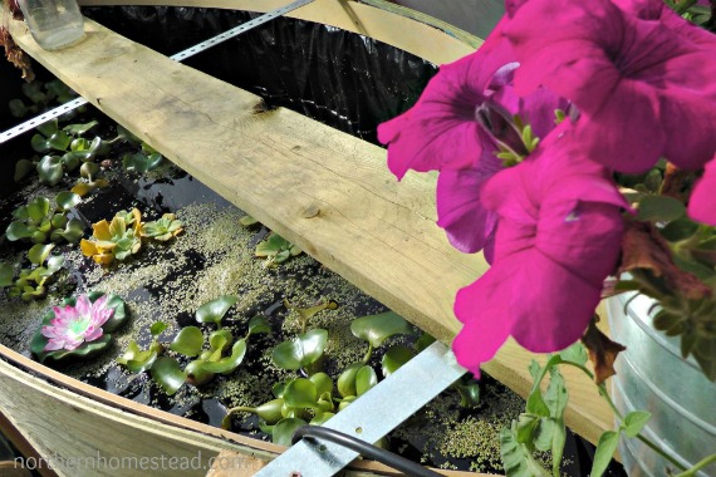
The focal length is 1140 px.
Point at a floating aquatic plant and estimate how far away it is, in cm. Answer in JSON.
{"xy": [196, 348], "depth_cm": 130.2}
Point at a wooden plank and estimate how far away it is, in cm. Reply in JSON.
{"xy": [297, 187], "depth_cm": 120.0}
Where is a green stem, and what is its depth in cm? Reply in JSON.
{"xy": [622, 418], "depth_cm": 73.8}
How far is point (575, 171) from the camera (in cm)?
64.4
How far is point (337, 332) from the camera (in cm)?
128.7
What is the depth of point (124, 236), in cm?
153.5
